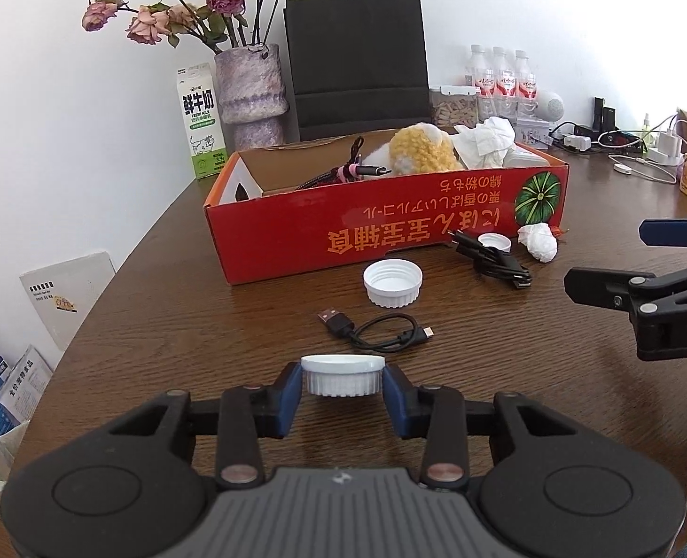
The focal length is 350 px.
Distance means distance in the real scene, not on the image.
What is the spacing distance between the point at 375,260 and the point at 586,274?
17.9 cm

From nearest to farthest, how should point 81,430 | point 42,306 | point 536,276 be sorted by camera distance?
point 81,430, point 536,276, point 42,306

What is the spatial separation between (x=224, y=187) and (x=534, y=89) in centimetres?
75.9

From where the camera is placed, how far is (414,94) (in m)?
0.597

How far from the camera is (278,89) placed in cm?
58.7

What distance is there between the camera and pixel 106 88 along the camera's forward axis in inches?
23.33

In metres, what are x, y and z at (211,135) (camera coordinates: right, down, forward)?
(-0.261, -0.284, 0.618)

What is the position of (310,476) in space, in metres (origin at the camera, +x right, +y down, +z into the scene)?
(-0.006, 0.037, 0.057)

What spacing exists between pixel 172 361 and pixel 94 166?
77.2 centimetres

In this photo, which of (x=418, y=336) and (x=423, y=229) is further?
(x=423, y=229)

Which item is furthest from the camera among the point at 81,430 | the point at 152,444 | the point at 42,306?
the point at 42,306

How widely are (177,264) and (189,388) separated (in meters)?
0.182

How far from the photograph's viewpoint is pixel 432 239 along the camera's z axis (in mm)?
293

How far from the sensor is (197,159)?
0.631 m

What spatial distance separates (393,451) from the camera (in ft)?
0.494

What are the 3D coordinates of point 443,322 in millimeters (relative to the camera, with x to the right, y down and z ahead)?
(65, 29, 223)

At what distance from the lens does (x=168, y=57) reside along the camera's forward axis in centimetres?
58.9

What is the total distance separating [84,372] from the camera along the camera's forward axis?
208mm

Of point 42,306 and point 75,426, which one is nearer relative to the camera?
point 75,426

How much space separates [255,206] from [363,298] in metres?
0.103

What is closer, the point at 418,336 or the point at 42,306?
the point at 418,336

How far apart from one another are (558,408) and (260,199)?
23.6 cm

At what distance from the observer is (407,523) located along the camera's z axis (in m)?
0.046
